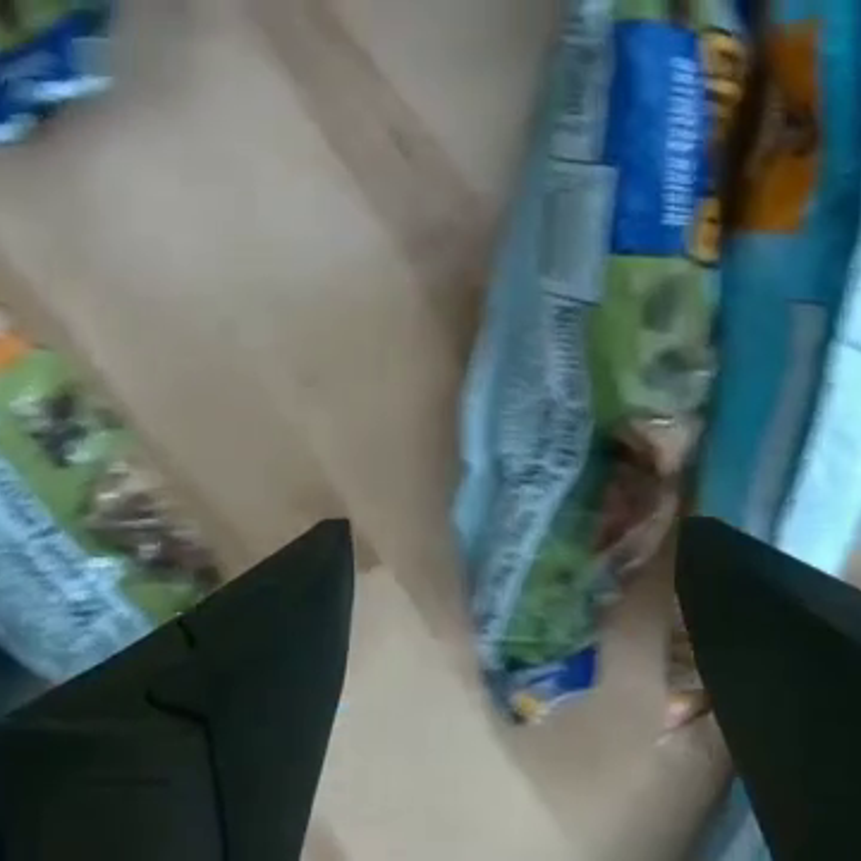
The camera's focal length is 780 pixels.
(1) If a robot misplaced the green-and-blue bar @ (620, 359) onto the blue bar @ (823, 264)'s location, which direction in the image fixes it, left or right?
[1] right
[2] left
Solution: 2
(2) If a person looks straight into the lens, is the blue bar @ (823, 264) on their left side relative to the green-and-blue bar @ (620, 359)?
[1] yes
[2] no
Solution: 1
